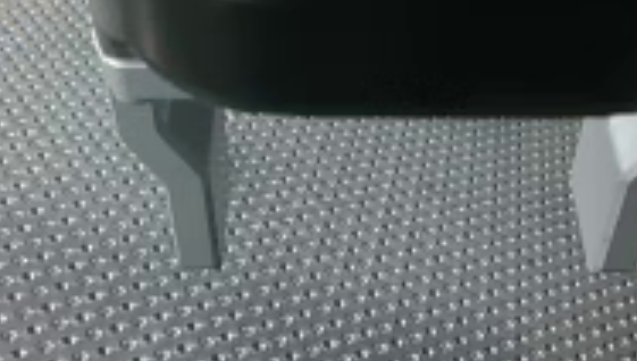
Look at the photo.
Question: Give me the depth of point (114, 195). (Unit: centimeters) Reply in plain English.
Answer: The estimated depth of point (114, 195) from the camera is 68.8cm.

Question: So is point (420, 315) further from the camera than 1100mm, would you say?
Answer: no

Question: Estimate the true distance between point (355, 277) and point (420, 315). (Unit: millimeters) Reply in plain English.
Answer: Point (420, 315) lies at a distance from point (355, 277) of about 49mm.

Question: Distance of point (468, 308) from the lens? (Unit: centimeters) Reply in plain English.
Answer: Seen from the camera, point (468, 308) lies at a depth of 68.3cm.

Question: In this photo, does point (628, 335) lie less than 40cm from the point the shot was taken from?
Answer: no

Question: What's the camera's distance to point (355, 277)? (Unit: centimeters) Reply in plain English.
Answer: Relative to the camera, point (355, 277) sits at a depth of 67.9cm.

